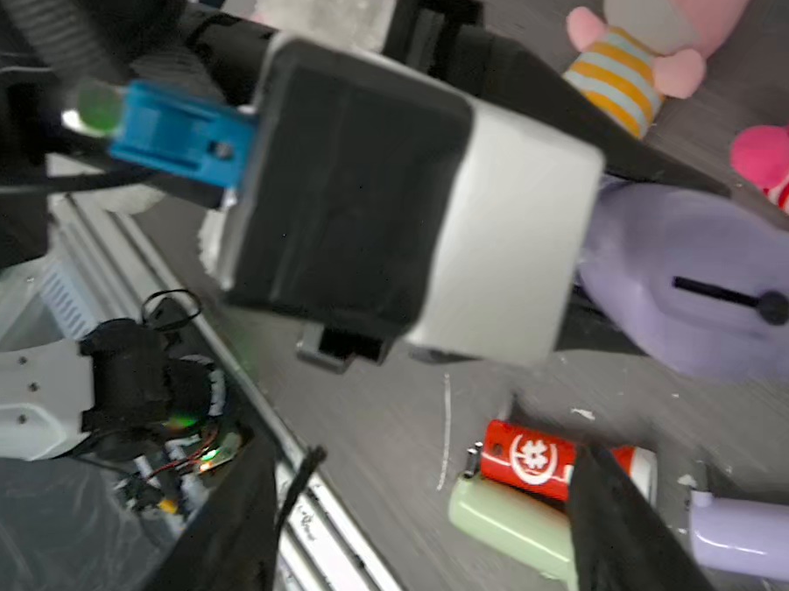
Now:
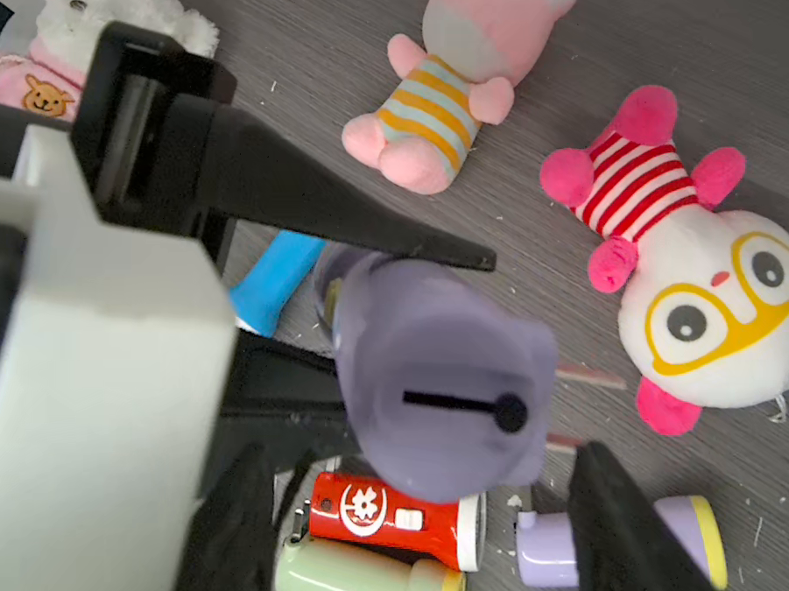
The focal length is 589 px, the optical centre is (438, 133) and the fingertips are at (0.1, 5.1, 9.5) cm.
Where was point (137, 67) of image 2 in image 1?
[429, 3]
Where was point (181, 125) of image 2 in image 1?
[467, 49]
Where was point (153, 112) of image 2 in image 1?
[441, 40]
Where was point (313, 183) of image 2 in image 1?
[572, 103]
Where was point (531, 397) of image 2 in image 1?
out of view
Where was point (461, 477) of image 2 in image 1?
[729, 359]
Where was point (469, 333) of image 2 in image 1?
[737, 232]
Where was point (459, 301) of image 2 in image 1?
[721, 206]
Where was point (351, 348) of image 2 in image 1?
[616, 243]
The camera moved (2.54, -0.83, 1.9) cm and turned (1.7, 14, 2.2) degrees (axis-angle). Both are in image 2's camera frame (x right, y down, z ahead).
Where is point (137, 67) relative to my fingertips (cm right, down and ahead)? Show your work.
In image 1: (429, 3)
Lens distortion: small
With the camera's turn undone = (429, 3) rotated by (-1.7, -14, -2.2) degrees = (277, 20)
Parallax in x = 277 - 137 = 140 px
Pixels from centre = 277 - 438 = -161 px
Depth = (focal length * move right - pixels from centre * move ahead) / parallax = (589 * 2.54 - (-161) * 1.9) / 140 = (1496.06 - (-305.9)) / 140 = 1801.96 / 140 = 12.9 cm
Right of the camera = (x - centre x) * depth / focal length = (137 - 438) * 12.9 / 589 = -6.6 cm
Down from the camera = (y - centre y) * depth / focal length = (67 - 133) * 12.9 / 589 = -1.4 cm
Offset = (right, down, depth) - fingertips = (-6.6, -1.4, 12.9) - (0.1, 5.1, 9.5) = (-6.7, -6.5, 3.4) cm
Would closing now pinch that exact spot? no
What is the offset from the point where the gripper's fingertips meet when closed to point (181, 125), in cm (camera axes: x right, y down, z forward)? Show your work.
In image 1: (467, 49)
Lens distortion: small
With the camera's turn undone = (467, 49) rotated by (-1.7, -14, -2.2) degrees = (319, 67)
Parallax in x = 319 - 181 = 138 px
Pixels from centre = 319 - 438 = -119 px
Depth = (focal length * move right - pixels from centre * move ahead) / parallax = (589 * 2.54 - (-119) * 1.9) / 138 = (1496.06 - (-226.1)) / 138 = 1722.16 / 138 = 12.5 cm
Right of the camera = (x - centre x) * depth / focal length = (181 - 438) * 12.5 / 589 = -5.5 cm
Down from the camera = (y - centre y) * depth / focal length = (125 - 133) * 12.5 / 589 = -0.2 cm
Offset = (right, down, depth) - fingertips = (-5.5, -0.2, 12.5) - (0.1, 5.1, 9.5) = (-5.6, -5.3, 3.0) cm
Would closing now pinch that exact spot? no
